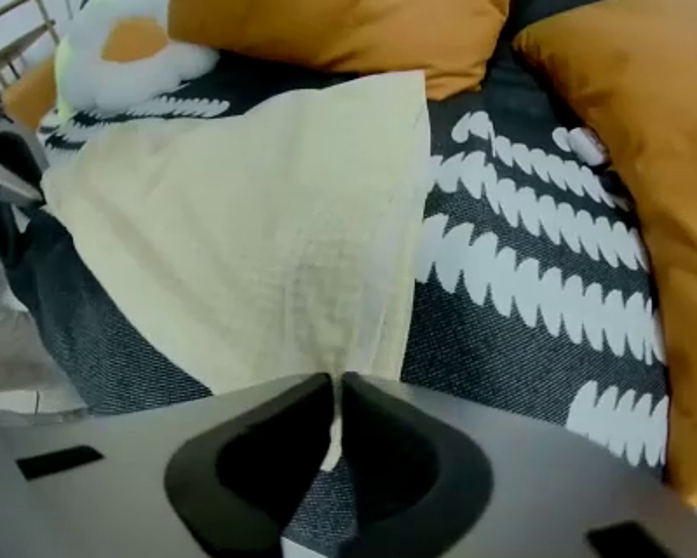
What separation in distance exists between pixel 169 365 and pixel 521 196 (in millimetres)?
285

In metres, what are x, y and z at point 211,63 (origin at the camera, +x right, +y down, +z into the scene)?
(-0.240, -0.374, 0.340)

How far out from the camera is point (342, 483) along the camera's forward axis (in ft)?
0.438

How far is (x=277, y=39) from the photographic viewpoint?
0.265 m

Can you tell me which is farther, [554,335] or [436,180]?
[436,180]

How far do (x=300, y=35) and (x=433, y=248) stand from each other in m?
0.320

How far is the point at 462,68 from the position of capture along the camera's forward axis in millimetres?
221

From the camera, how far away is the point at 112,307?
0.170 m

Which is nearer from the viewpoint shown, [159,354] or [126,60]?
[159,354]

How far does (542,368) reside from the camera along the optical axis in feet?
0.453

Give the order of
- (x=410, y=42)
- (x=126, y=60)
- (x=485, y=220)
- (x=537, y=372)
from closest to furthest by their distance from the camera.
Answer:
(x=537, y=372)
(x=485, y=220)
(x=410, y=42)
(x=126, y=60)

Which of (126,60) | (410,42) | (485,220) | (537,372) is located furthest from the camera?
(126,60)

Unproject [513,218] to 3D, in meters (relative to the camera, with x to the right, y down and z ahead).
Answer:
(0.120, -0.041, 0.174)

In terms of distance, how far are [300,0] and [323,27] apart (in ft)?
0.148

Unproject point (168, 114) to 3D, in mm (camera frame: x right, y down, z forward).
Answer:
(-254, -227, 281)

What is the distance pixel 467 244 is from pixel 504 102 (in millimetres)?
223

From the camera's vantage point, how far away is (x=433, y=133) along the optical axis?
0.220m

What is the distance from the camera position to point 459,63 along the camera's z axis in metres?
0.218

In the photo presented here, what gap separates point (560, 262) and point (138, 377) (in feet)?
1.002

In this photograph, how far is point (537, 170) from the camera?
0.198m

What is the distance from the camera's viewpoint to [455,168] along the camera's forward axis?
19.6 centimetres

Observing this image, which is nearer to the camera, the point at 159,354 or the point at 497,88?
the point at 159,354

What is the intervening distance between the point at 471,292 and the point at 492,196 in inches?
3.18
